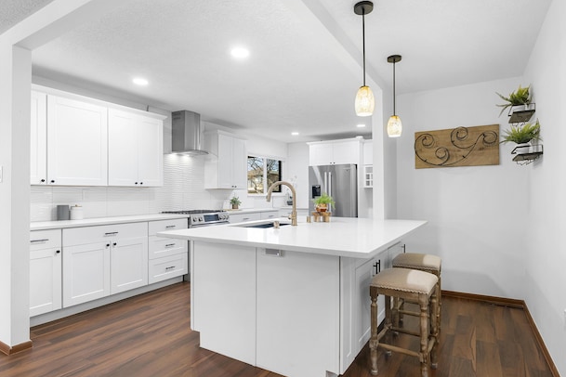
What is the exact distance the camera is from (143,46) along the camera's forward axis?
2862 millimetres

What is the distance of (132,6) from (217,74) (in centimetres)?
130

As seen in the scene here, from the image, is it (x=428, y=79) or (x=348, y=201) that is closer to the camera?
(x=428, y=79)

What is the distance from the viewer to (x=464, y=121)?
386 cm

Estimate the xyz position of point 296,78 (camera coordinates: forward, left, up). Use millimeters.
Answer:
(3645, -140, 1188)

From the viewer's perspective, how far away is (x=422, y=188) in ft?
13.4

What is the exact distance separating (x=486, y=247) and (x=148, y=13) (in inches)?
155

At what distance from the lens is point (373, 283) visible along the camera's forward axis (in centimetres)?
213

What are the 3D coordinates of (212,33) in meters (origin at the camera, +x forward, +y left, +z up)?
(2.63, 0.55, 1.20)

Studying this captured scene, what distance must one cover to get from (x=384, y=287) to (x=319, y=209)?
1.37 m

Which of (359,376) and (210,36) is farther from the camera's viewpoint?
(210,36)

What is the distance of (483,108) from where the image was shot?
3768 mm

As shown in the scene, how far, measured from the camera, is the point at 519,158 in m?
2.92

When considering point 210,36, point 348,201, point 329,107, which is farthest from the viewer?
point 348,201

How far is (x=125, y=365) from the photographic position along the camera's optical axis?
7.37 feet

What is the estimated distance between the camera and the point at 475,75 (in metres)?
3.56

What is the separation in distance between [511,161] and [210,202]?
433 cm

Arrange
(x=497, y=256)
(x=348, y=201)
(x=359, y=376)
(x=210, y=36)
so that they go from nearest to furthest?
(x=359, y=376) → (x=210, y=36) → (x=497, y=256) → (x=348, y=201)

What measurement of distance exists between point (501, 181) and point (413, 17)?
2227 millimetres

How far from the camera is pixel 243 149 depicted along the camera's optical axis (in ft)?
20.2

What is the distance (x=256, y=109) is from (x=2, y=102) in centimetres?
297

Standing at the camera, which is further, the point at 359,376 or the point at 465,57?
the point at 465,57

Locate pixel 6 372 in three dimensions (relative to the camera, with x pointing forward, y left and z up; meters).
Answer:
(2.16, 1.78, -1.18)
